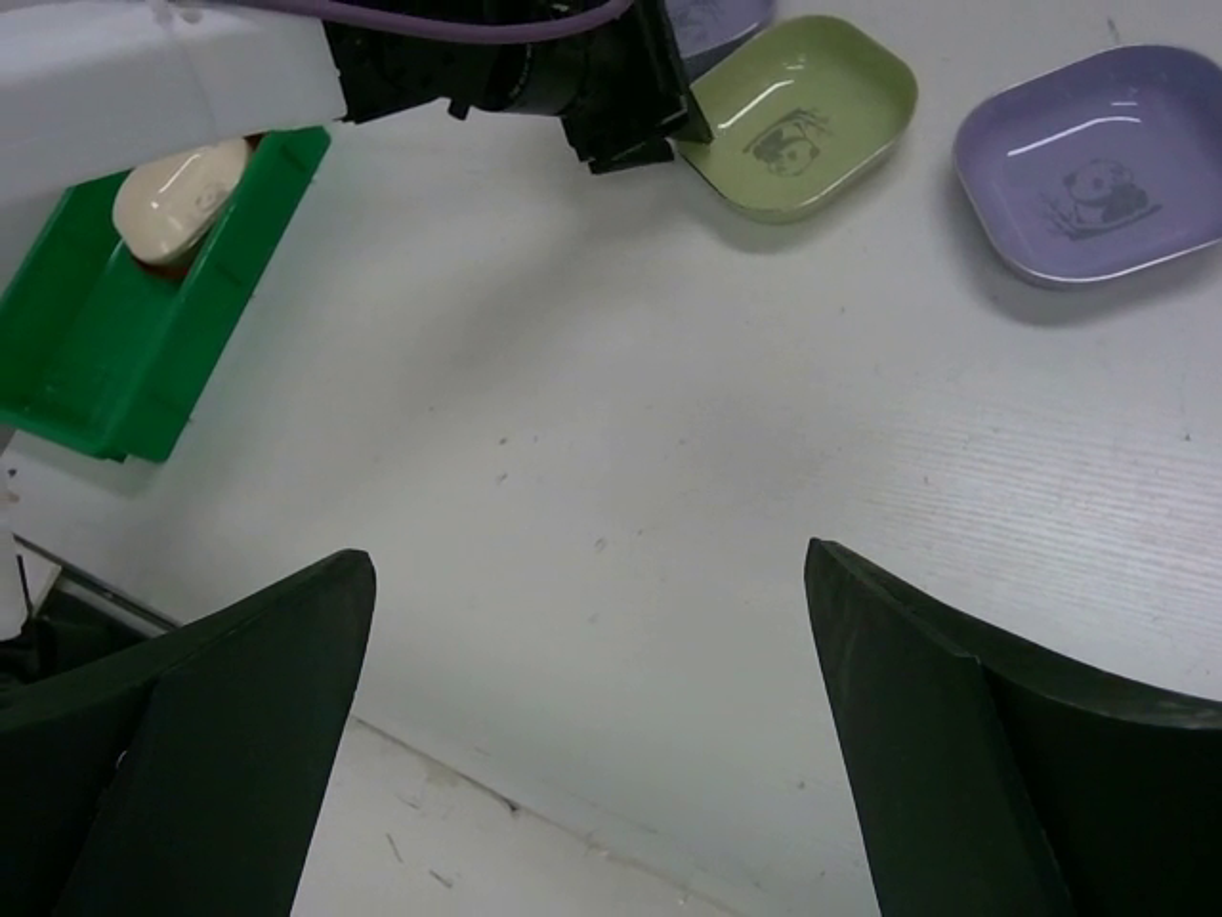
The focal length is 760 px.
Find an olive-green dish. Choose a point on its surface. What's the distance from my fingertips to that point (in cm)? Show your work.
Where the fingertips would meet: at (588, 561), depth ≈ 14.9 cm
Olive-green dish: at (808, 106), depth ≈ 52.7 cm
Forward = object depth − fingertip depth = 52.7 − 14.9 = 37.8 cm
Right of the fingertips ≈ 14.2 cm
Down from the fingertips ≈ -27.1 cm
Total distance = √(forward² + right² + down²) = √(37.8² + 14.2² + (-27.1)²) = 48.6 cm
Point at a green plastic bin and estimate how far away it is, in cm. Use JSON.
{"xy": [111, 348], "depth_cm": 70.9}
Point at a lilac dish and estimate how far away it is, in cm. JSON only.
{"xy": [1089, 167], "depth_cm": 44.3}
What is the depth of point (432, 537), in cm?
51.6
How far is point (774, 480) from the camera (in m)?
0.448
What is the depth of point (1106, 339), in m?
0.411
